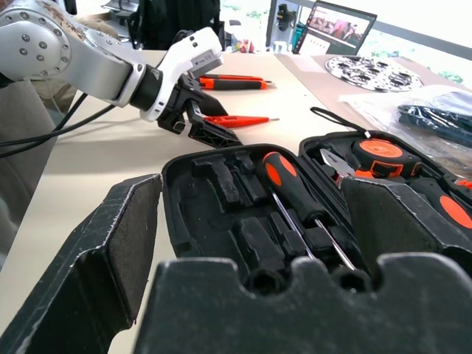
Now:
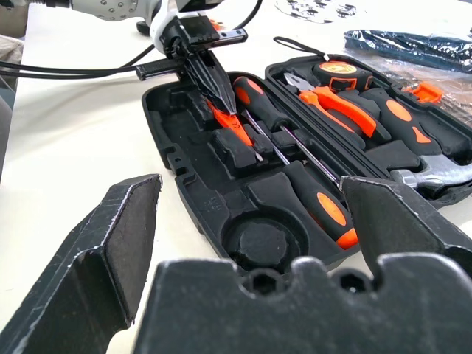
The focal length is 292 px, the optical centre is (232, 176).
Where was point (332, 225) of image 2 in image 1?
out of view
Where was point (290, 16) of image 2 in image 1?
[339, 80]
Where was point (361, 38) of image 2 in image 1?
[418, 115]
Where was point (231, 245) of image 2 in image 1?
out of view
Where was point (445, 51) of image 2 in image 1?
out of view
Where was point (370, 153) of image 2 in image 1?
hidden
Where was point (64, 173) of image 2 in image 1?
hidden
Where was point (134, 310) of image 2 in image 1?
on the gripper
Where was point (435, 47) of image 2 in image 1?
out of view
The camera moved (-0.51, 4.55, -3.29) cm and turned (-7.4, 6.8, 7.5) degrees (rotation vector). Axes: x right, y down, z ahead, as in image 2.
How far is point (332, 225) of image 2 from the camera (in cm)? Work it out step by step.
Same point in image 1: out of view, so can't triangulate
Depth by eye ≈ 20.1 cm
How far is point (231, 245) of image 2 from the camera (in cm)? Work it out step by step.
Same point in image 1: out of view, so can't triangulate
Depth by eye ≈ 18.7 cm
